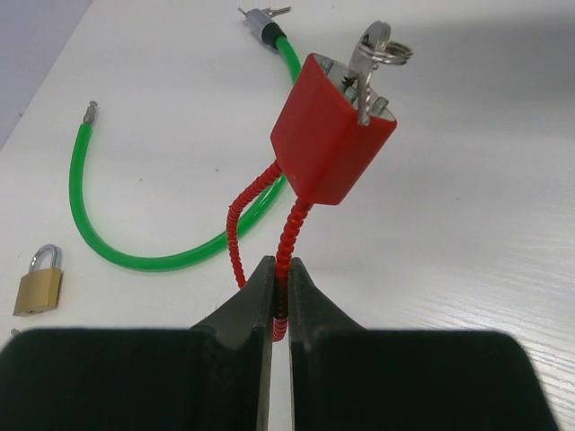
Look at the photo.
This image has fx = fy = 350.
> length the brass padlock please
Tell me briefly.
It measures roughly 7.4 cm.
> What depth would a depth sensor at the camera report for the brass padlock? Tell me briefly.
Somewhere near 34.0 cm.
